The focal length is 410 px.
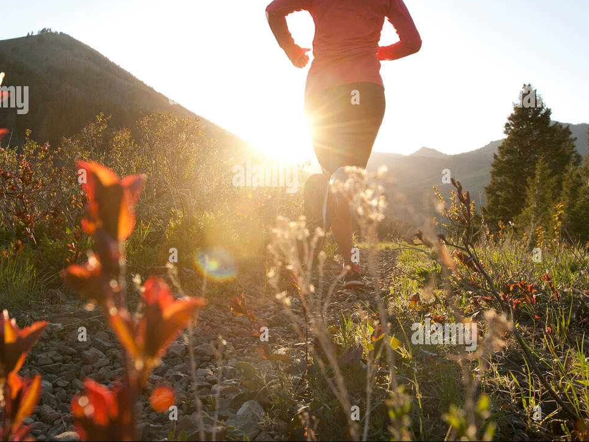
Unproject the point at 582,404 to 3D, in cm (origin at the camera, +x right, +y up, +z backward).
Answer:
(107, -69, -164)

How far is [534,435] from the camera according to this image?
5.02 ft

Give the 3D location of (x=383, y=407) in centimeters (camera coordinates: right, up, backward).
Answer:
(34, -72, -164)

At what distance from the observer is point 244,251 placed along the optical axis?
13.5 ft

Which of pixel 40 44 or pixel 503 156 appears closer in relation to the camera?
pixel 503 156

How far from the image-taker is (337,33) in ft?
10.4

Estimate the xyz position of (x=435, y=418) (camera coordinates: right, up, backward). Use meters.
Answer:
(0.53, -0.74, -1.61)

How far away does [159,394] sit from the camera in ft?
2.10

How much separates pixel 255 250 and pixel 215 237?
22.5 inches

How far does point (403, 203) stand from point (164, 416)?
1284mm

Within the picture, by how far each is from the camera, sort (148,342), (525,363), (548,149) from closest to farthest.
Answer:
(148,342) < (525,363) < (548,149)

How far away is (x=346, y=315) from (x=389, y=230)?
11.9m

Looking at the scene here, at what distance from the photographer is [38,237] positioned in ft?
10.8

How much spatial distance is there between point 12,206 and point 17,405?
11.8ft

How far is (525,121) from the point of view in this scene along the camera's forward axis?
3053 cm

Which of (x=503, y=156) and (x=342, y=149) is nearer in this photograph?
(x=342, y=149)

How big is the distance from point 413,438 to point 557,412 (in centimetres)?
55

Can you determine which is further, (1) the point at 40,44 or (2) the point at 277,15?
(1) the point at 40,44

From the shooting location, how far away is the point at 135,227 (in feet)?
11.6

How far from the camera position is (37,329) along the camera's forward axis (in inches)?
27.0

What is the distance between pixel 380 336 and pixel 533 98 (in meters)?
33.4

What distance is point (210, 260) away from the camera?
3.55 metres

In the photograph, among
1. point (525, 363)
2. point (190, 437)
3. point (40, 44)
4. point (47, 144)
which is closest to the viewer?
point (190, 437)
